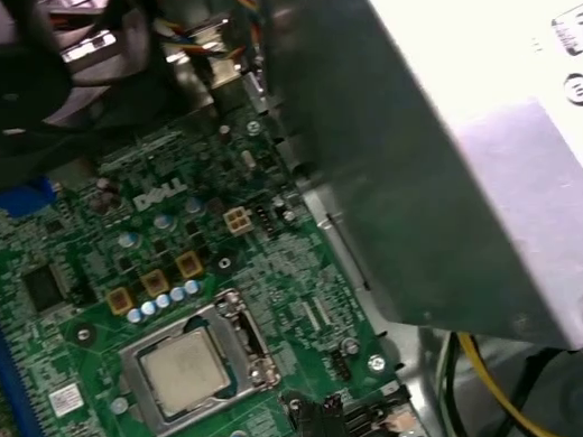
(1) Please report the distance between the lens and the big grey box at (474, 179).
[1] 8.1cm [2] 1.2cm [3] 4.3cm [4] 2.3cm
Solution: [1] 8.1cm
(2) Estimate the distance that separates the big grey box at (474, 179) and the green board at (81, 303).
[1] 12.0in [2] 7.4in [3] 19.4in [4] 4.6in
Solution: [2] 7.4in
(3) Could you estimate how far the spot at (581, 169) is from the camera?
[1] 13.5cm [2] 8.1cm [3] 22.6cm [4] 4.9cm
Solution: [2] 8.1cm
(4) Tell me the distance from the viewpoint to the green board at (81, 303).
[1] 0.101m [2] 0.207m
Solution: [2] 0.207m
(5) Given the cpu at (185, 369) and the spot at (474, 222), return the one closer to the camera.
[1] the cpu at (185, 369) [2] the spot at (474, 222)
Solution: [2] the spot at (474, 222)
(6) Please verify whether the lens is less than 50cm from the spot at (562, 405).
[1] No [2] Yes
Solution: [2] Yes
